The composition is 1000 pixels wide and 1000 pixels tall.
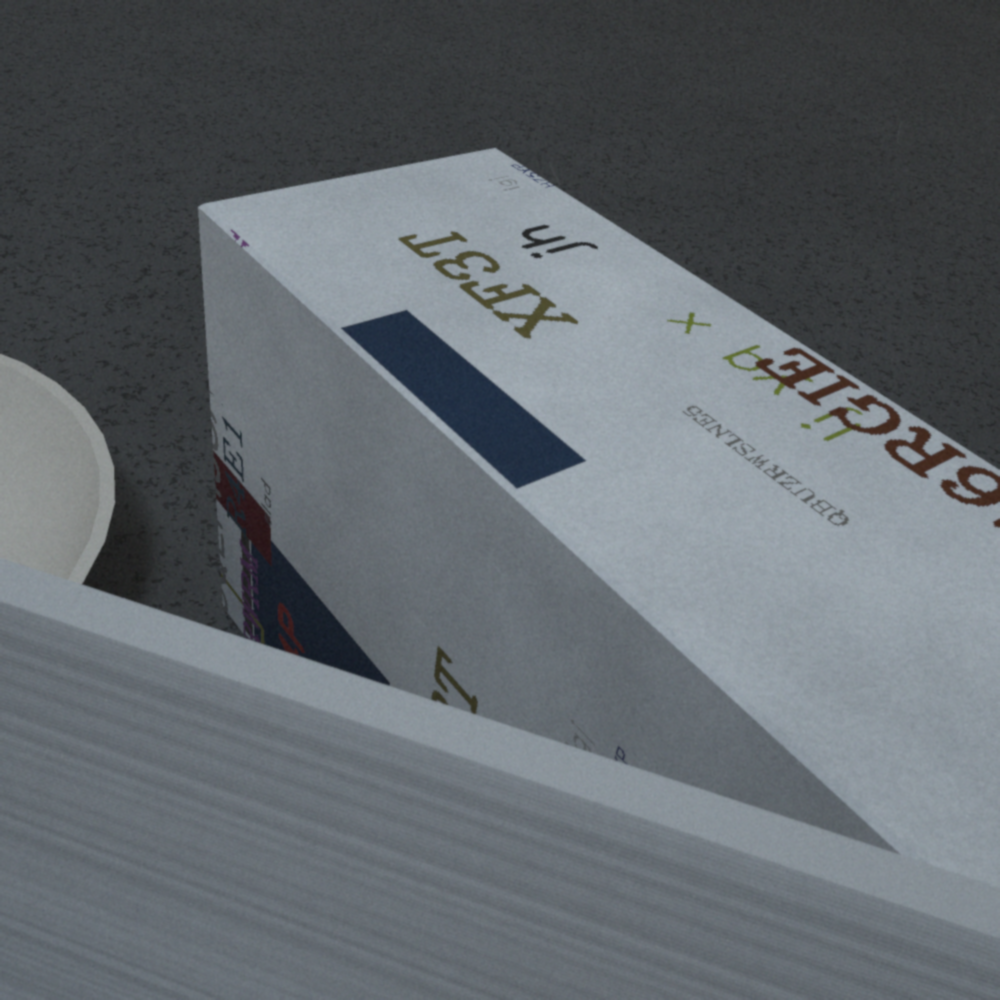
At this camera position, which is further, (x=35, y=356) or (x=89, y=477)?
(x=35, y=356)

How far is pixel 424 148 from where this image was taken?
48.1 cm

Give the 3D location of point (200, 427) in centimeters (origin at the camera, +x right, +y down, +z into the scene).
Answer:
(-8.5, -2.0, 31.3)

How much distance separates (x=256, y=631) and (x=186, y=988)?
119 millimetres

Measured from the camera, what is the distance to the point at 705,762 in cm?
13.0

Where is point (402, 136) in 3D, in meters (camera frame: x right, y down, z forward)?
(-0.043, -0.160, 0.488)

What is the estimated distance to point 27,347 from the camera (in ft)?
1.093

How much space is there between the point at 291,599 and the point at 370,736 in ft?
0.441

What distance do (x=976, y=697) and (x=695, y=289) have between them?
0.092m

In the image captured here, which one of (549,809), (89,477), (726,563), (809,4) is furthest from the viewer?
(809,4)

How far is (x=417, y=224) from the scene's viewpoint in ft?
0.655

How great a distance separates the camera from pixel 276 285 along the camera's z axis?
0.595ft

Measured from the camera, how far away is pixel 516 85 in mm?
554

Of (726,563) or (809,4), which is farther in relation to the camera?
(809,4)

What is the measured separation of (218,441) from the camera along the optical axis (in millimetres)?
227

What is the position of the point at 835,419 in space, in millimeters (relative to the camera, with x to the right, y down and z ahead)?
(50, -12, 166)

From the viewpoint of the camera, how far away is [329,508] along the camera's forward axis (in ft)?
0.634

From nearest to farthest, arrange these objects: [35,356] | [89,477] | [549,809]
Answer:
[549,809], [89,477], [35,356]

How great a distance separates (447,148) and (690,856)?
43.7 cm

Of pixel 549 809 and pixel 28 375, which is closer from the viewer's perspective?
pixel 549 809

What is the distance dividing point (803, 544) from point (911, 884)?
0.063 meters

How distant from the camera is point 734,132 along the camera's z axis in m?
0.539

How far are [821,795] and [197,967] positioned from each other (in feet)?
0.241
